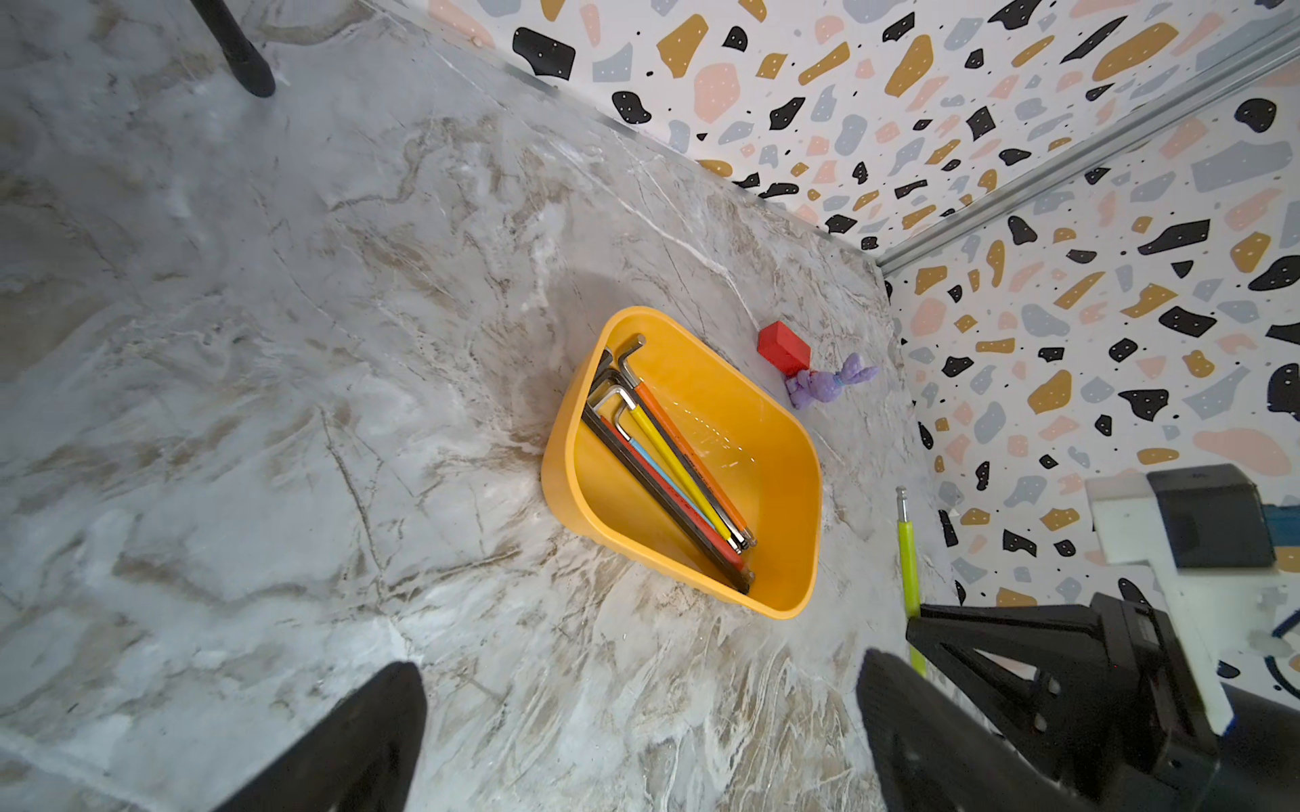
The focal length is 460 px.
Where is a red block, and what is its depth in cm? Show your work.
Location: (783, 348)
Edges: (761, 329), (805, 369)
Span in pixels = √((805 - 761)² + (369 - 329)²) = 59 px
True span ≈ 6.4 cm
Distance from the camera = focal length × true span / span in pixels = 460 × 6.4 / 59 = 49.9 cm
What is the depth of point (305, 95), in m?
0.286
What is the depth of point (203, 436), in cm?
22.2
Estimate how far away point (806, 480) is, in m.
0.407
